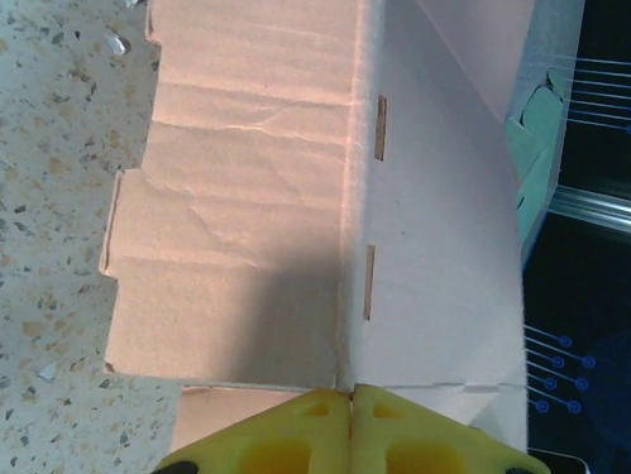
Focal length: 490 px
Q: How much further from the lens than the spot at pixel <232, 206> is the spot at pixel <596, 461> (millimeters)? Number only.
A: 537
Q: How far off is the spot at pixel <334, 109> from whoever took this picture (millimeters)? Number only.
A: 97
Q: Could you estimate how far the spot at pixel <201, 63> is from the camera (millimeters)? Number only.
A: 102
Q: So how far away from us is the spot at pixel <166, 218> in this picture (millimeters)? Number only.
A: 96
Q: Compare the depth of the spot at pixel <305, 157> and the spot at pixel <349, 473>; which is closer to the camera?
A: spot at pixel <349, 473>
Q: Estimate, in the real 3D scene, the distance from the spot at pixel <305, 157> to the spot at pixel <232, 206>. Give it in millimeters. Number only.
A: 17
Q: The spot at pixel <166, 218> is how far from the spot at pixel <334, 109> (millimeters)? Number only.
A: 39
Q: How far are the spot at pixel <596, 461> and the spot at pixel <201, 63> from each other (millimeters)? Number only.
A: 744
